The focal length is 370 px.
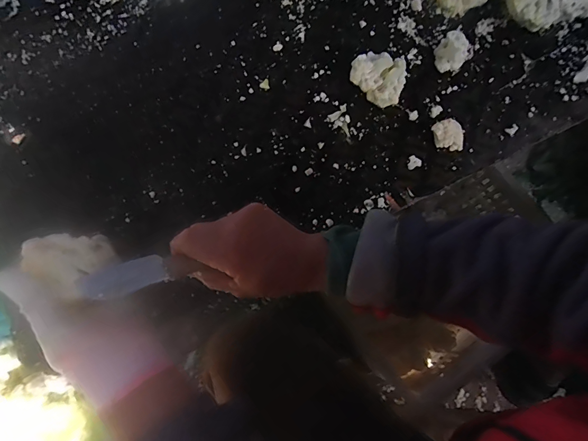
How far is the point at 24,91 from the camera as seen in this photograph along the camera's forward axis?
0.547 meters

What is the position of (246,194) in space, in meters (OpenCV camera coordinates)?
(-0.065, -0.036, 0.505)

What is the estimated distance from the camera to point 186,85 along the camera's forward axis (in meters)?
0.541

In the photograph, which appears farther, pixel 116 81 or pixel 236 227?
pixel 116 81

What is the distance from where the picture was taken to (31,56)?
22.11 inches

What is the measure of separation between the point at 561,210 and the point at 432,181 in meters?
0.595

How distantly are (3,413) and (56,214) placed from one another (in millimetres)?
339

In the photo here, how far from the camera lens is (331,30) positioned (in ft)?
1.858

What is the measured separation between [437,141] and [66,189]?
0.521m

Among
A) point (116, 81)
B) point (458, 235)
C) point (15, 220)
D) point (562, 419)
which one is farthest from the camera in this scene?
point (116, 81)

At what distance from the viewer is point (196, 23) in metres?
0.566

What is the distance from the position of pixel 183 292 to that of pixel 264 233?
11.2 cm

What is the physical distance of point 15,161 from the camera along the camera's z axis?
0.522 meters

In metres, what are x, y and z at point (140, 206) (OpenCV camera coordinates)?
(-0.210, -0.019, 0.502)

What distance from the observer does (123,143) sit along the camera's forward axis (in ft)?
1.711

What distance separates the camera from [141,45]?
557 millimetres

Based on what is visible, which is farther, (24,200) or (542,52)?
(542,52)

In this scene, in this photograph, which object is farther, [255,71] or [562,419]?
[255,71]

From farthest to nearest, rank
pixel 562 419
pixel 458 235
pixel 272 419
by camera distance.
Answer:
pixel 272 419
pixel 458 235
pixel 562 419

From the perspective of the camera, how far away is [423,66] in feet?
1.822

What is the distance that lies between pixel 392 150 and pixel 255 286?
31.5cm

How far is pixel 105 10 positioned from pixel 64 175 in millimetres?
274

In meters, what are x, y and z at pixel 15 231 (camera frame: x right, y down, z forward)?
(-0.370, 0.014, 0.487)
